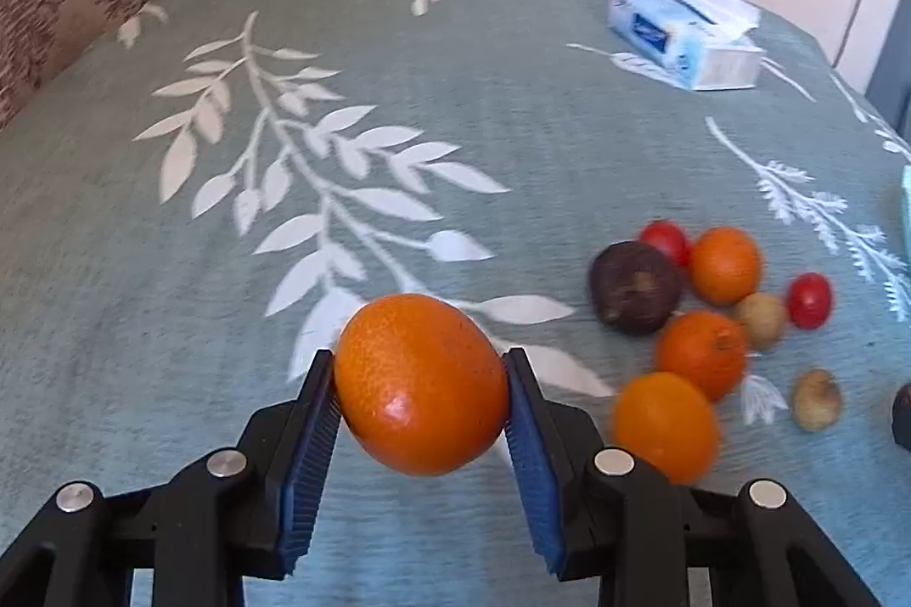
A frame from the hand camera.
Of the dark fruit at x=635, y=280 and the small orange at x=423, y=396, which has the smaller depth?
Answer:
The small orange.
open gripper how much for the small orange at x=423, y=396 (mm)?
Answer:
About 33 millimetres.
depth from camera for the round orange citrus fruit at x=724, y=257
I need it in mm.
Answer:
About 211 millimetres.
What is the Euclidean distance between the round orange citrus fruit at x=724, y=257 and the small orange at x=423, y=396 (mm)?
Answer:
About 183 millimetres.
